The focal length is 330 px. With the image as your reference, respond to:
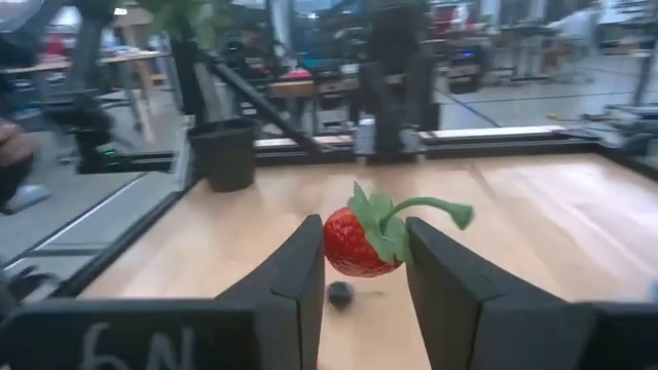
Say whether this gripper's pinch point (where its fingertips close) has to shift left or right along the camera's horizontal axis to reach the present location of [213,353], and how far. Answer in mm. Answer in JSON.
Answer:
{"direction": "left", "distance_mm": 23}

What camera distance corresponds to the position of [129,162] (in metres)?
0.694

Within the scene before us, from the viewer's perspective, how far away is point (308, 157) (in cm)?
65.3

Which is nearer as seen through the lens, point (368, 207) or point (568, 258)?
point (368, 207)

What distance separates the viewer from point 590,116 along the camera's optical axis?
336.9cm

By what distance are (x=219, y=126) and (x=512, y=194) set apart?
0.485 metres

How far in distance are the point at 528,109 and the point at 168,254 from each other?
4204 millimetres

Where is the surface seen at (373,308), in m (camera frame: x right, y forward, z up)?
(0.040, 0.298, -0.112)

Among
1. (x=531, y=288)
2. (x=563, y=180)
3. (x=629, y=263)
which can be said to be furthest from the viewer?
(x=563, y=180)

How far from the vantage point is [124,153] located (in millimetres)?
719

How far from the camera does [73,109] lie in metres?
0.647

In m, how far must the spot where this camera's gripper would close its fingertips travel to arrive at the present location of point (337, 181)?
0.470

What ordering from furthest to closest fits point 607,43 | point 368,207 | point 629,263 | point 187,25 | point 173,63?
point 607,43 → point 173,63 → point 187,25 → point 629,263 → point 368,207

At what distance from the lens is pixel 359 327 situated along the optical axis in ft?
0.919

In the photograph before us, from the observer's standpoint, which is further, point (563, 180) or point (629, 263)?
point (563, 180)

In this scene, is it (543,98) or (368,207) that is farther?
(543,98)

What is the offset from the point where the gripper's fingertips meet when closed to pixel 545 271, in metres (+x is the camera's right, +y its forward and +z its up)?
(0.203, 0.216, -0.068)

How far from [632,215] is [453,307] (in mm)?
488

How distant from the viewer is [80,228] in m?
2.333

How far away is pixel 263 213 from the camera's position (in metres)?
0.488

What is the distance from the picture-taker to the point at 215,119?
0.614 m

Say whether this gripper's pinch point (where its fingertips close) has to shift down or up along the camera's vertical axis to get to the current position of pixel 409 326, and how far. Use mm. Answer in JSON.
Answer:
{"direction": "down", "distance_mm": 100}

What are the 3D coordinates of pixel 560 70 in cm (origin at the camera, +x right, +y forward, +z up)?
(285.1, 405.2, 139.5)

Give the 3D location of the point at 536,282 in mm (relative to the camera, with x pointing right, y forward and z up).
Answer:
(196, 313, -93)

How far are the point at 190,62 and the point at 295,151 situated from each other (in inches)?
9.66

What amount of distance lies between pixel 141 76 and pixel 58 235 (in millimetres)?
2231

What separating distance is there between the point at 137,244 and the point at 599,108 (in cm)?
453.6
